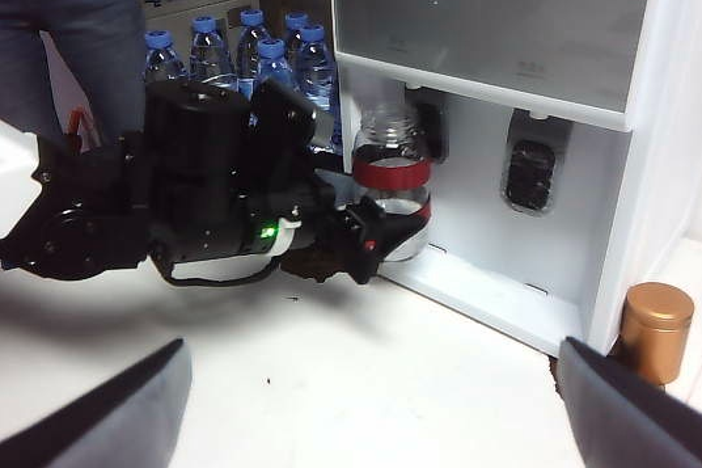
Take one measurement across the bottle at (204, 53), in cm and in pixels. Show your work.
Physical size ≈ 5.3 cm
Edges: (190, 53), (228, 53)
Size in pixels = 228 − 190 = 38 px
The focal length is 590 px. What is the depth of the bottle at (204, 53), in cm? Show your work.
Distance from the camera = focal length × physical size ÷ size in pixels = 590 × 5.3 ÷ 38 = 82.3 cm
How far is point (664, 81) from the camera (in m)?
0.348
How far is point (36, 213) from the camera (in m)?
0.332
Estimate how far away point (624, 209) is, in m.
0.393
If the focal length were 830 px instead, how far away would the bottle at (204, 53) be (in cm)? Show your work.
Distance from the camera = focal length × physical size ÷ size in pixels = 830 × 5.3 ÷ 38 = 115.8 cm
